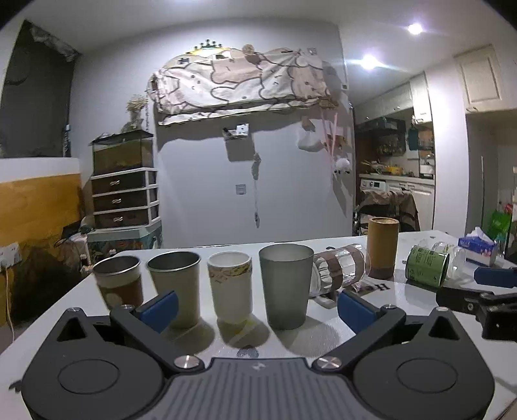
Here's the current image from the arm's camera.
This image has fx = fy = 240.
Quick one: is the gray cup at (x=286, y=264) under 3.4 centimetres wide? no
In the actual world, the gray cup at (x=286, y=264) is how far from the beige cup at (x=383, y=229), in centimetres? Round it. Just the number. 25
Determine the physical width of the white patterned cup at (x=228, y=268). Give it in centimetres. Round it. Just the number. 5
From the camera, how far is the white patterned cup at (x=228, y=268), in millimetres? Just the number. 307
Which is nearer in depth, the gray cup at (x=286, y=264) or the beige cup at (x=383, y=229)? gray cup
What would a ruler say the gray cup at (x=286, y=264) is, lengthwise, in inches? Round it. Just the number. 5
